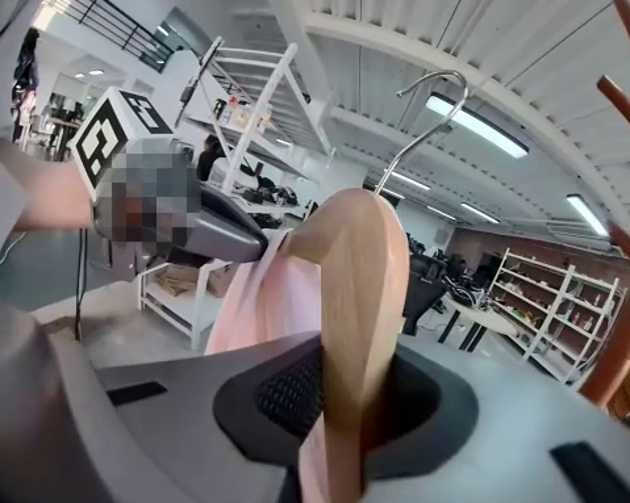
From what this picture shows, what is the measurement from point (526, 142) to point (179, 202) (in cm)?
312.1

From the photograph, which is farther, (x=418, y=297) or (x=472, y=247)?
(x=472, y=247)

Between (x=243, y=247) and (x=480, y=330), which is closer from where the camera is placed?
(x=243, y=247)

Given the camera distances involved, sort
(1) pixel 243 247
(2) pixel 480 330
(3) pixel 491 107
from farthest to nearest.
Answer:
(2) pixel 480 330 → (3) pixel 491 107 → (1) pixel 243 247

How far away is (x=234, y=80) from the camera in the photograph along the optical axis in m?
1.184

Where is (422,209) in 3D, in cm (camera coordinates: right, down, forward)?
(299.5, -115.0, 491.9)

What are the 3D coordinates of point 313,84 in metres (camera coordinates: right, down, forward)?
(-0.108, -2.296, 2.222)

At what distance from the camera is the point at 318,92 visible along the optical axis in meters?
2.402

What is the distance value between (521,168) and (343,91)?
3041 mm

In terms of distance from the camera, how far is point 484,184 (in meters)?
2.769

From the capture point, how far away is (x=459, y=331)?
9.681 ft

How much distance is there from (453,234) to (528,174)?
3142mm

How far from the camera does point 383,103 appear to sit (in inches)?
88.86

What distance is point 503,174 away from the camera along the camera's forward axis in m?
2.310

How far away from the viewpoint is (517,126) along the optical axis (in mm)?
1228

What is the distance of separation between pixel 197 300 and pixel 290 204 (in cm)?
156.0

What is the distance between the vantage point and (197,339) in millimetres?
1252
